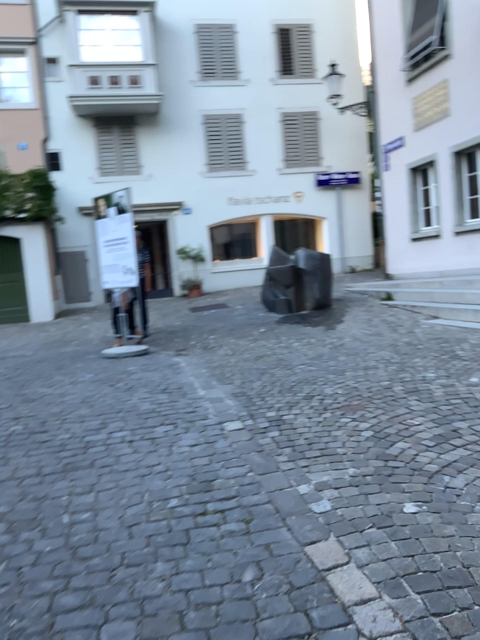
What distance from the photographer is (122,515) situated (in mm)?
2746

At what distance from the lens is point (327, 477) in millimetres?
2922

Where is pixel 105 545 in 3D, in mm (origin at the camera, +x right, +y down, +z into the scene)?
(-615, 1066, 2467)

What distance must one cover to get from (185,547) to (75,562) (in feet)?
1.57

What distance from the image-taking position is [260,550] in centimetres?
231

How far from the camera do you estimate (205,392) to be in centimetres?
497

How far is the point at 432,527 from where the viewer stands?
232cm

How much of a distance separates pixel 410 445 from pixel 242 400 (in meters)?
1.72

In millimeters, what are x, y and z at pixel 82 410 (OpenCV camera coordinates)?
(-1361, 844, 4672)

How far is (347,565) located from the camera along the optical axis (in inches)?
83.7

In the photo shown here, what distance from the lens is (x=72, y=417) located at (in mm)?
4484

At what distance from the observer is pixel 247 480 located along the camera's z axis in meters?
3.02

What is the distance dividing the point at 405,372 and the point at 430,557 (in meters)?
2.75

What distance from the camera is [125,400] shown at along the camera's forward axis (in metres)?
4.91

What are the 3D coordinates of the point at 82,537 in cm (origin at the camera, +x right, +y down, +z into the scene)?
(-74, 107, 255)

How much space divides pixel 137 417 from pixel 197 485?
58.2 inches

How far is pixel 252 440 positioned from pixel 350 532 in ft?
4.42
